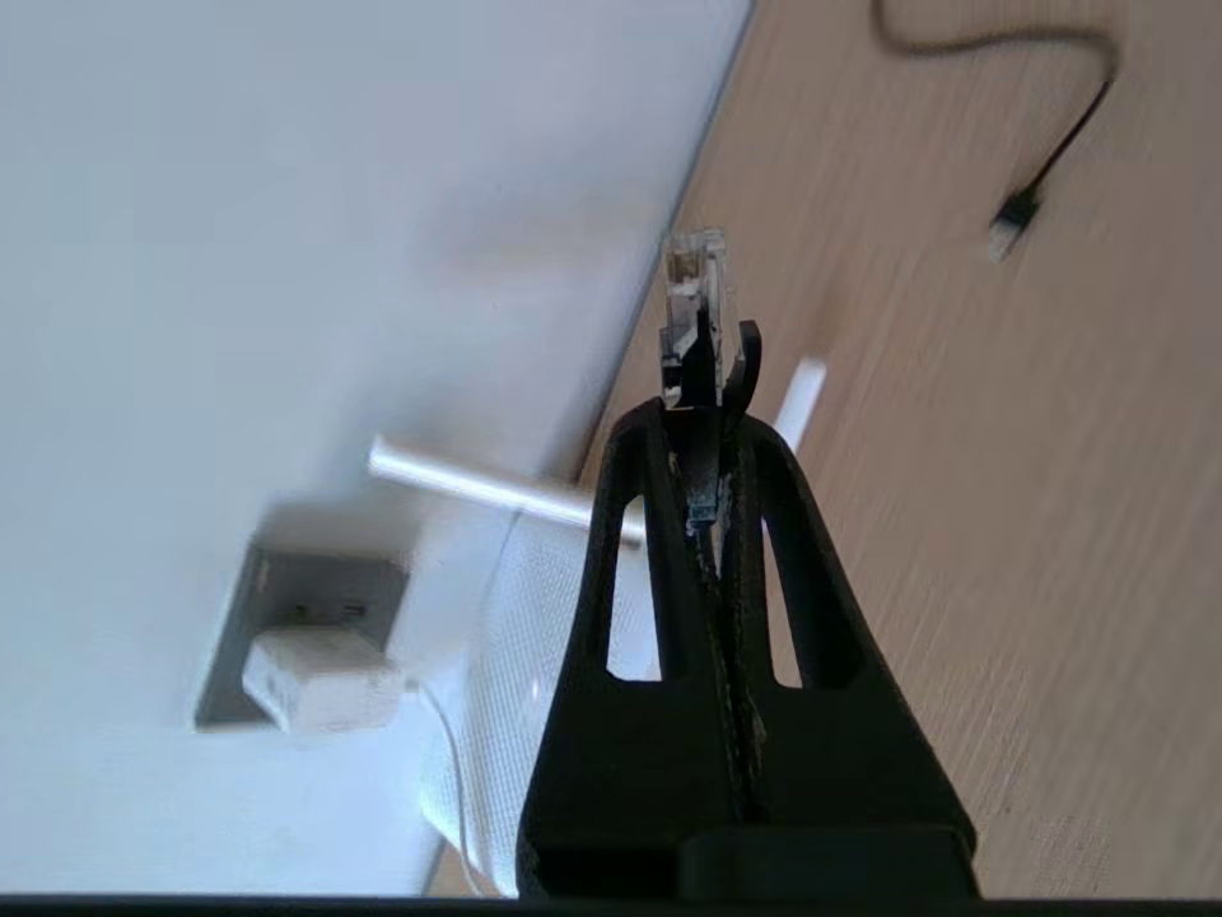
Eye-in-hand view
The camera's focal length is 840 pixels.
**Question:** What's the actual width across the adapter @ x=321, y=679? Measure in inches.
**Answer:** roughly 1.9 in

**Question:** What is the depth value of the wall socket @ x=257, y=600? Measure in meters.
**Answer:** Somewhere near 0.384 m.

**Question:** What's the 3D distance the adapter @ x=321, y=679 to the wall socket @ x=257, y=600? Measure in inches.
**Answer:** Looks like 2.0 in.

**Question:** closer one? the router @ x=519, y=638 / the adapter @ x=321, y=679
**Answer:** The adapter, it seems.

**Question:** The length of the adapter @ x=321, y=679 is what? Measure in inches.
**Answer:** Roughly 2.8 in at its longest.

